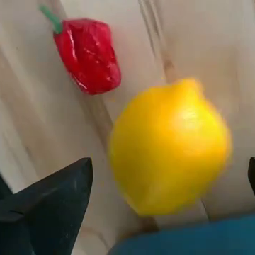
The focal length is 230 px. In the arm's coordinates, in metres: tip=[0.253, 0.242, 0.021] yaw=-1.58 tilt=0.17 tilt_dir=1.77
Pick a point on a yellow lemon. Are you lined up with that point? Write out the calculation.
Yellow lemon: pixel (169, 144)
Spot straight below the gripper: (179, 141)
Error right in the picture: about -0.003 m
Error up in the picture: about 0.016 m
Picture right, in the arm's axes = (cos(yaw), sin(yaw)) = (cos(-1.58), sin(-1.58)) = (-0.009, -1.000)
Picture up, in the arm's axes = (-sin(yaw), cos(yaw)) = (1.000, -0.009)
Move = error right * picture right + error up * picture up = -0.003 * (-0.009, -1.000) + 0.016 * (1.000, -0.009) = (0.016, 0.003) m
Goal = tip + move = (0.253, 0.242) + (0.016, 0.003) = (0.269, 0.245) m
Length of the move = sqrt(0.016^2 + 0.003^2) = 0.016 m
Lined up (within 0.02 m)? 0.016 < 0.02, so yes
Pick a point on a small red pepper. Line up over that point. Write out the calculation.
Small red pepper: pixel (87, 54)
Spot straight below the gripper: (179, 141)
Error right in the picture: about -0.042 m
Error up in the picture: about 0.051 m
Picture right, in the arm's axes = (cos(yaw), sin(yaw)) = (cos(-1.58), sin(-1.58)) = (-0.009, -1.000)
Picture up, in the arm's axes = (-sin(yaw), cos(yaw)) = (1.000, -0.009)
Move = error right * picture right + error up * picture up = -0.042 * (-0.009, -1.000) + 0.051 * (1.000, -0.009) = (0.051, 0.042) m
Goal = tip + move = (0.253, 0.242) + (0.051, 0.042) = (0.304, 0.284) m
Length of the move = sqrt(0.051^2 + 0.042^2) = 0.066 m
Already lined up (within 0.02 m)? 0.066 >= 0.02, so no
